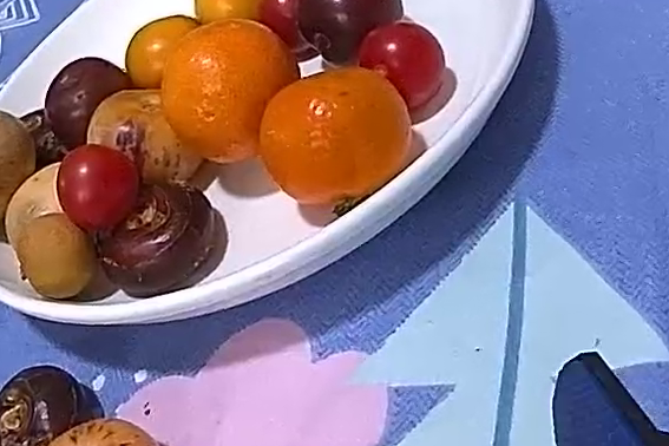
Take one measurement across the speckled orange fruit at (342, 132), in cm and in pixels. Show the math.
Actual size ≈ 4.5 cm
Endpoints: (266, 170), (403, 102)
Size in the image = √((403 − 266)² + (170 − 102)²) = 153 px
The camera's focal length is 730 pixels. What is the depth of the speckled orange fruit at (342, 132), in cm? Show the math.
Distance from the camera = focal length × actual size / size in the image = 730 × 4.5 / 153 = 21.5 cm
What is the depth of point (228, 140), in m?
0.233
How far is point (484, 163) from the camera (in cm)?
23.1
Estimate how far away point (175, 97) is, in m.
0.234
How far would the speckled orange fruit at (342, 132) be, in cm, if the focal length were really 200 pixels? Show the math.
Distance from the camera = focal length × actual size / size in the image = 200 × 4.5 / 153 = 5.9 cm
